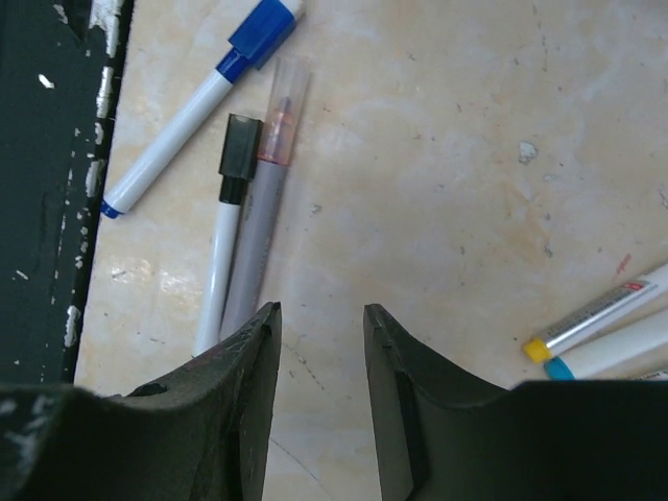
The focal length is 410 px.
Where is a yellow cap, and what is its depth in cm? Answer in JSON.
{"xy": [534, 349], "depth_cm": 17.6}
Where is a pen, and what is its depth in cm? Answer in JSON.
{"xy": [290, 80], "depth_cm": 15.5}
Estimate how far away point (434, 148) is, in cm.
16.7
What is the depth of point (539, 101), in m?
0.165
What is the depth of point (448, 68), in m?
0.162
